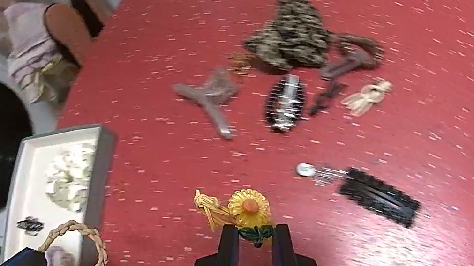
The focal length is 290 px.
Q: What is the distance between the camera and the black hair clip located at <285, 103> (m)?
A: That's 0.286 m.
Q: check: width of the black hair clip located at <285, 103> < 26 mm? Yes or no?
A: No.
